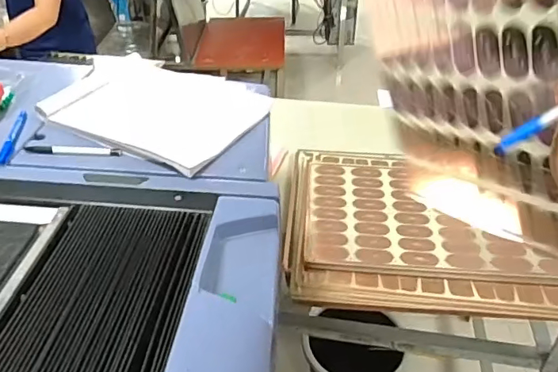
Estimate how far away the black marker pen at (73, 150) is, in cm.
70.5
